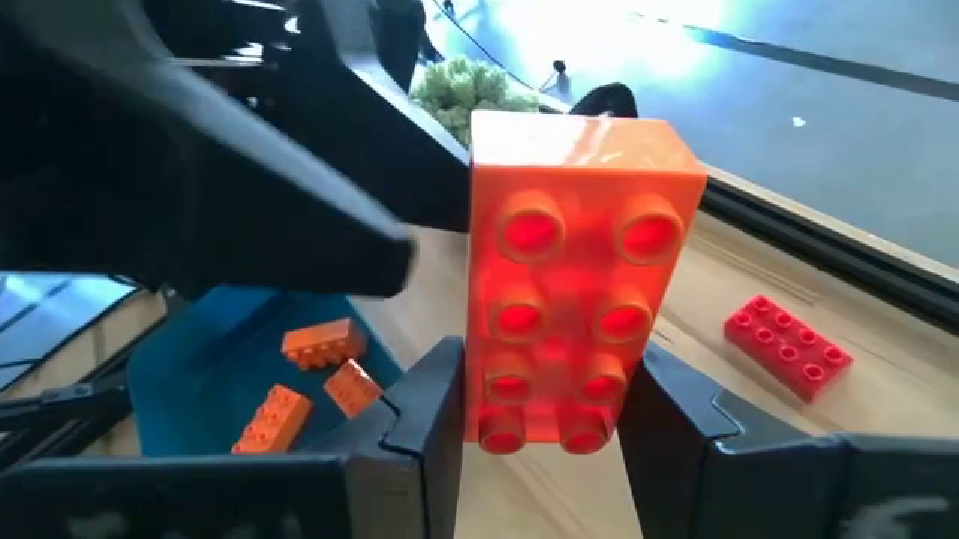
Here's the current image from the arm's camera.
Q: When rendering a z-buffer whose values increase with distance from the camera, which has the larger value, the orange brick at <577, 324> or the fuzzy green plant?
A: the fuzzy green plant
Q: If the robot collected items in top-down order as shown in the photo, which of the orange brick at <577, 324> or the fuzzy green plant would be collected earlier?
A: the fuzzy green plant
